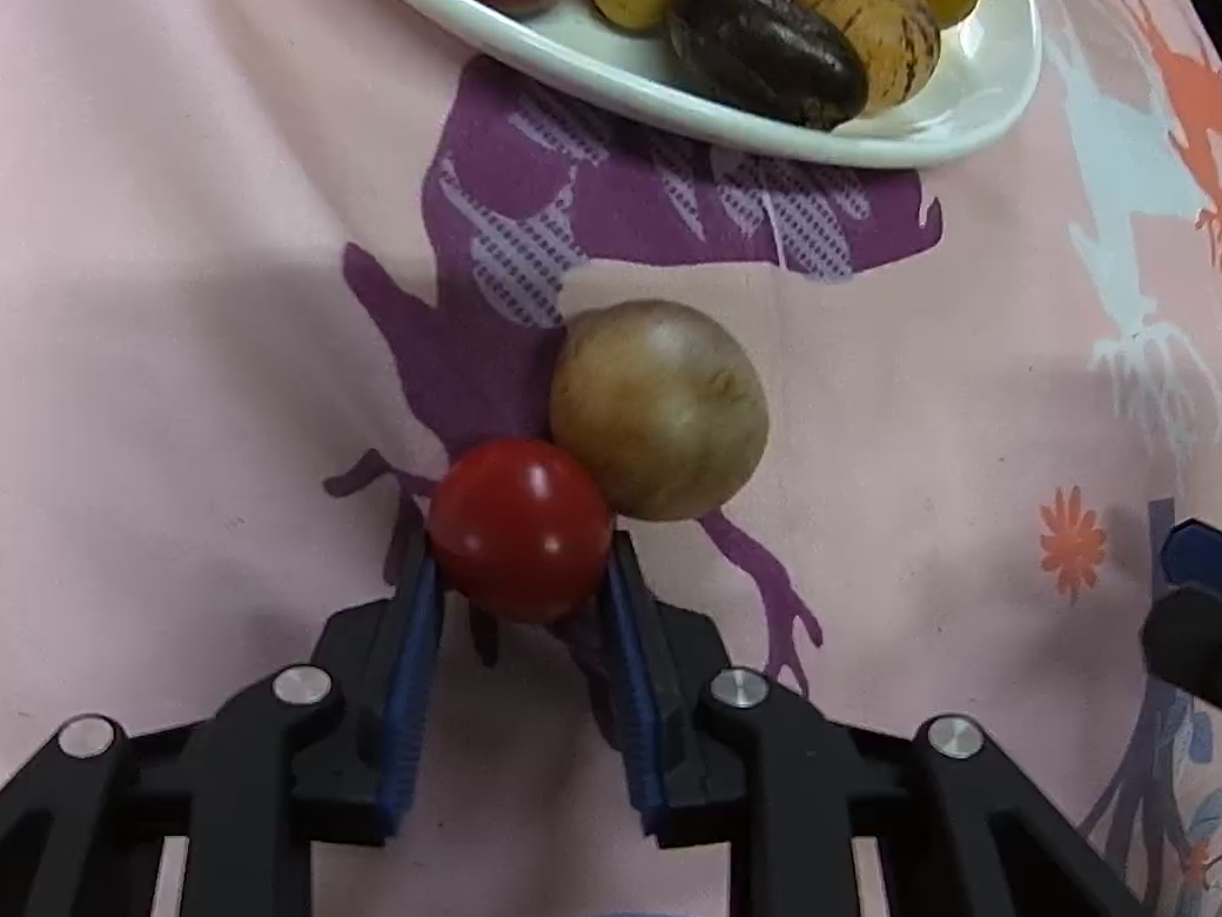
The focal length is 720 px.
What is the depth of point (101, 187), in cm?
13.3
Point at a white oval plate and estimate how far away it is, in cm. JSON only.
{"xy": [984, 84], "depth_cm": 17.1}
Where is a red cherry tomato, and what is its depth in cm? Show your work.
Location: (519, 524)
Edge pixels: (455, 463), (588, 596)
Size in the image = sqrt((588 - 455)^2 + (596 - 463)^2) = 188 px
Real size: about 3.0 cm
Depth = focal length * real size / size in the image = 720 * 3.0 / 188 = 11.5 cm
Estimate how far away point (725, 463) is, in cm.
12.1
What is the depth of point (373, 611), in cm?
9.9
